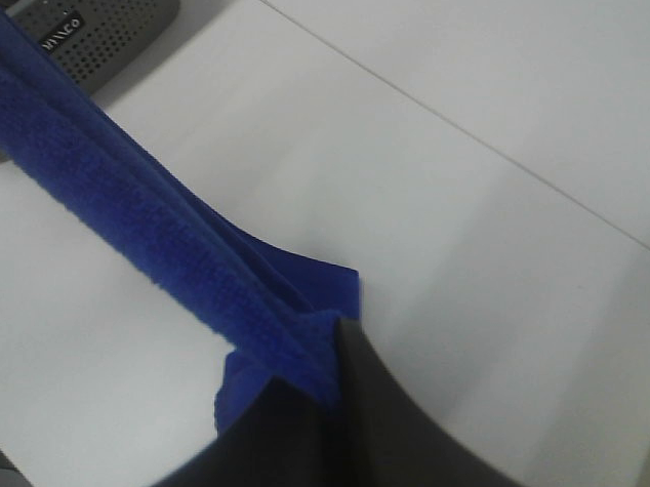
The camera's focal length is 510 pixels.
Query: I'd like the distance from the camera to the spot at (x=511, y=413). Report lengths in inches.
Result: Around 19.7 in.
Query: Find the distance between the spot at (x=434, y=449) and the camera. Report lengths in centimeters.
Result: Estimated at 7.0 cm.
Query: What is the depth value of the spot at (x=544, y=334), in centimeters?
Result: The spot at (x=544, y=334) sits about 52.7 cm away.
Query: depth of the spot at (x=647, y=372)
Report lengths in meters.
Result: It's 0.513 m away.
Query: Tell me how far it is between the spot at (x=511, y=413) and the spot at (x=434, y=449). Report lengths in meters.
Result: Approximately 0.480 m.
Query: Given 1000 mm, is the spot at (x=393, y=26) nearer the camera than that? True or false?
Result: True.
